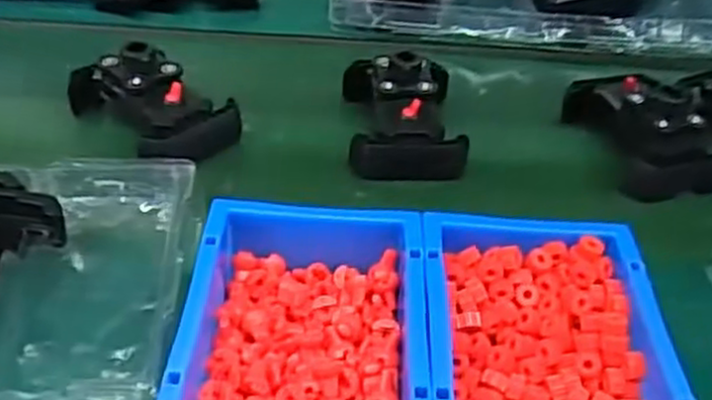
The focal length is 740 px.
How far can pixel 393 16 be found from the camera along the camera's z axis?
759mm

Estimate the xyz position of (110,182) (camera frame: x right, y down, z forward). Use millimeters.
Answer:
(-174, -12, 525)

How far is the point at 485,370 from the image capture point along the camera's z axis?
1.302 ft

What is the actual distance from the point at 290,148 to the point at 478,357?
0.28m

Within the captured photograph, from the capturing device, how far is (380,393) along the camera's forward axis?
0.36 metres

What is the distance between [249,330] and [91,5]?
509mm

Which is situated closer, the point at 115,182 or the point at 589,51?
the point at 115,182

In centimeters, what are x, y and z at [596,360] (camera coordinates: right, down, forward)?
(12.4, 8.3, 38.3)

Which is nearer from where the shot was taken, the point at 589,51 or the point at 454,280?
the point at 454,280

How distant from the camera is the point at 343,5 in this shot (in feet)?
2.53

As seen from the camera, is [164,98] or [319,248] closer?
[319,248]

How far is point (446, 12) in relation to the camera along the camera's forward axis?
783 mm

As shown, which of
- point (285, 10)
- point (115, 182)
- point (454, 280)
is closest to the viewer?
point (454, 280)

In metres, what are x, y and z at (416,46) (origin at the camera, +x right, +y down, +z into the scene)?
(0.063, -0.160, 0.773)

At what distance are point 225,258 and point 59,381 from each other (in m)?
0.11

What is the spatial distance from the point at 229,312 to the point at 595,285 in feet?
0.67

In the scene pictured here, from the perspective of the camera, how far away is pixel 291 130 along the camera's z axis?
25.51 inches

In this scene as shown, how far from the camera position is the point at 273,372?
1.289 ft

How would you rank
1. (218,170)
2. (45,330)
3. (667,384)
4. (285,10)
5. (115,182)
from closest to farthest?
(667,384), (45,330), (115,182), (218,170), (285,10)

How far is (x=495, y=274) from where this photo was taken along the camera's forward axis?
413 millimetres

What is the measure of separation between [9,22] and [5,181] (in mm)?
330

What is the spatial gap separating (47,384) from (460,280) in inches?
9.34

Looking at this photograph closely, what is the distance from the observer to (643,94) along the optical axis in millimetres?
609
